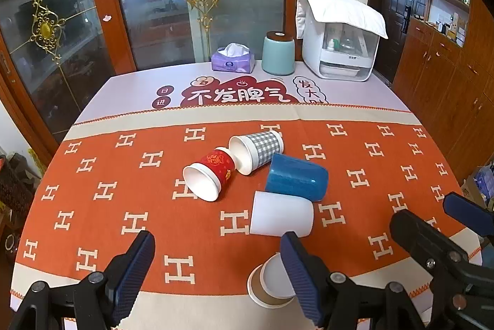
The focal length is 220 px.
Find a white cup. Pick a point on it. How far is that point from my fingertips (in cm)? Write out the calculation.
Where the fingertips would meet: at (218, 231), depth ≈ 13.1 cm
White cup: at (281, 214), depth ≈ 30.0 cm
Forward = object depth − fingertip depth = 30.0 − 13.1 = 16.9 cm
Right of the fingertips ≈ 9.1 cm
Down from the fingertips ≈ 2.2 cm
Distance = √(forward² + right² + down²) = √(16.9² + 9.1² + 2.2²) = 19.3 cm
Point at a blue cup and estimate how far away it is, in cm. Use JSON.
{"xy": [297, 177], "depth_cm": 33.6}
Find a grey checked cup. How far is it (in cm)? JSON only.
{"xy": [257, 152], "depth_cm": 37.1}
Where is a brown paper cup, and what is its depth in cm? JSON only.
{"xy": [268, 286], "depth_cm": 21.4}
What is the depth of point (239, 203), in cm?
37.8
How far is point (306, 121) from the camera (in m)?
0.50
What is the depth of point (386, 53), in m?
1.43
